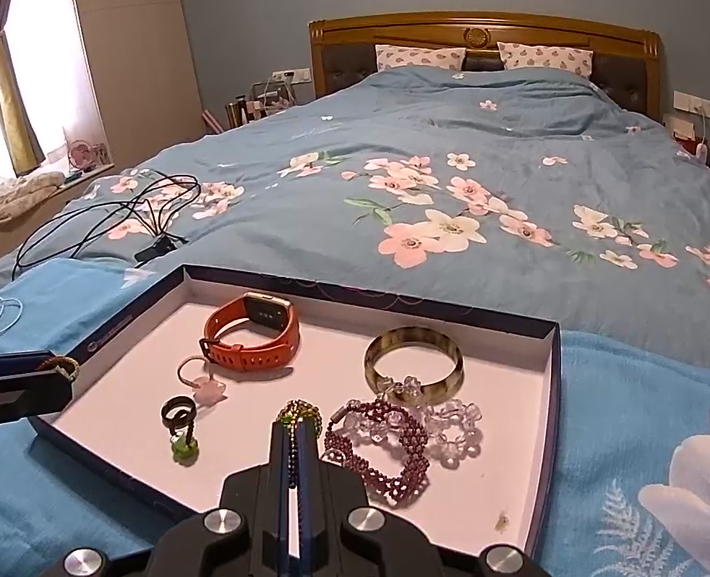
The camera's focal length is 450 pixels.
By what amount is the surface at <223, 38> deeper than the surface at <188, 401>?

85.5 inches

How far does the camera sit from the surface at <602, 43>?

61.5 inches

Range to the surface at <237, 40>?

94.3 inches

Let me know the depth of the surface at <277, 235>.

22.7 inches

is the surface at <304, 429> behind the surface at <550, 510> depth-wise

no

